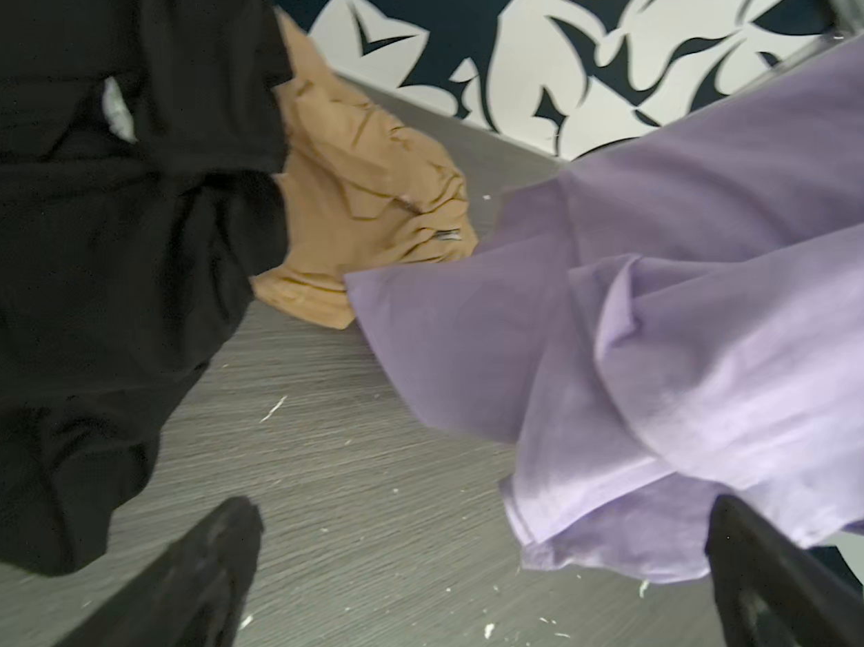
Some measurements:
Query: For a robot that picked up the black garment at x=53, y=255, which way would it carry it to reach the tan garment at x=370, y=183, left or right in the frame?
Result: Right.
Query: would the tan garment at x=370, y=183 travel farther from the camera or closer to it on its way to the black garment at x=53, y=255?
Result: Closer.
